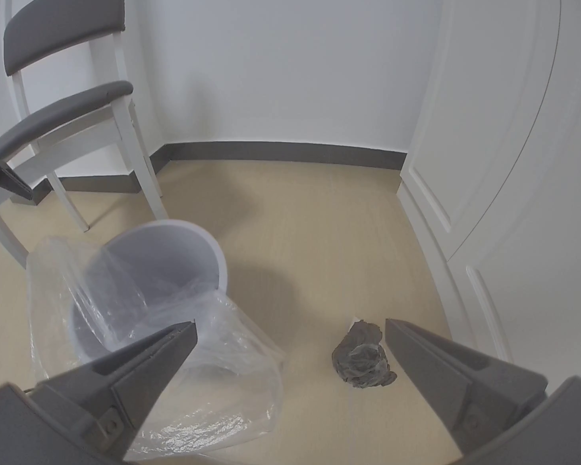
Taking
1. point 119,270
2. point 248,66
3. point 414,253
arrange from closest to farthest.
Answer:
point 119,270
point 414,253
point 248,66

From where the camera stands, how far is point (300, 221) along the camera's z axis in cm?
64.2

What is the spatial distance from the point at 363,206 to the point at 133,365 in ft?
2.42

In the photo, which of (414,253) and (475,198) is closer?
(475,198)

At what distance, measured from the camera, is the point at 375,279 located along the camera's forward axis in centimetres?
50.1

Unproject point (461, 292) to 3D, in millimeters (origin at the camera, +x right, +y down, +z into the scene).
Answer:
(372, 134, 360)

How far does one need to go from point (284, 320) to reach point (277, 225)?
11.41 inches

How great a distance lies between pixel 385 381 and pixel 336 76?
893 millimetres

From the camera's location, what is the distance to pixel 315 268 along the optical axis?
0.52 meters

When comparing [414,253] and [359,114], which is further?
[359,114]

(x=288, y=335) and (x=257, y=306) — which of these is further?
(x=257, y=306)

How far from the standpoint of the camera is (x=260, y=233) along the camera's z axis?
605 millimetres

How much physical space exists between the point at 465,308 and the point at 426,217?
27.2 centimetres

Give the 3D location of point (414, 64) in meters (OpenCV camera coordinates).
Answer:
(0.469, -0.619, 0.549)

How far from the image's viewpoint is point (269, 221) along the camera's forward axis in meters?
0.64

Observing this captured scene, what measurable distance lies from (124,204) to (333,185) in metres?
0.85

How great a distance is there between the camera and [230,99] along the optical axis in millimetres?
715

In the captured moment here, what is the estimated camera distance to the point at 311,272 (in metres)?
0.52

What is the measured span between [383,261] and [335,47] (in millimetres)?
735

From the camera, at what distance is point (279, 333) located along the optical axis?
1.340 feet

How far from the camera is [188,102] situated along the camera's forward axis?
0.72m

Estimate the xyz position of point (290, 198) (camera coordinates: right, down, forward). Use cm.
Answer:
(-0.1, -12.2, 72.4)

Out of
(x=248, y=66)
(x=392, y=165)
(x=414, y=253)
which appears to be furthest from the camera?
(x=392, y=165)
